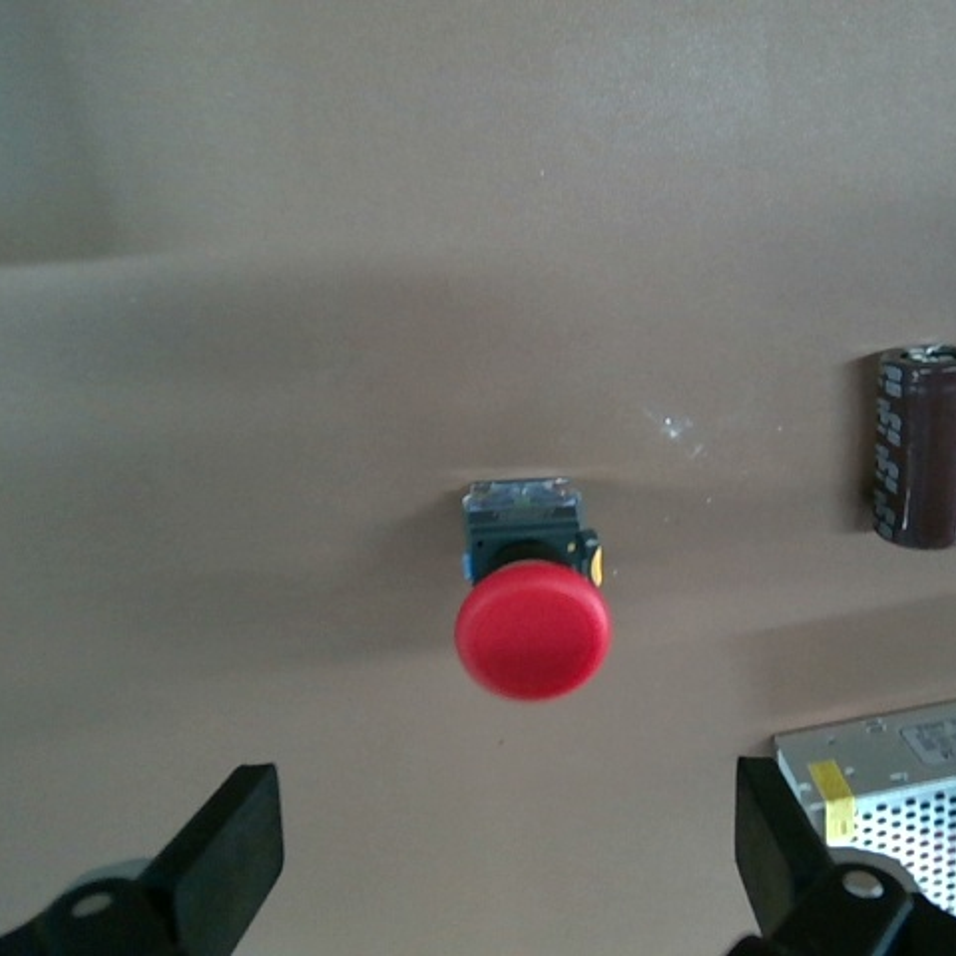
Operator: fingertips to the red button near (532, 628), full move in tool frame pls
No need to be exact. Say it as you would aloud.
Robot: right: zero centimetres, up: three centimetres and forward: three centimetres
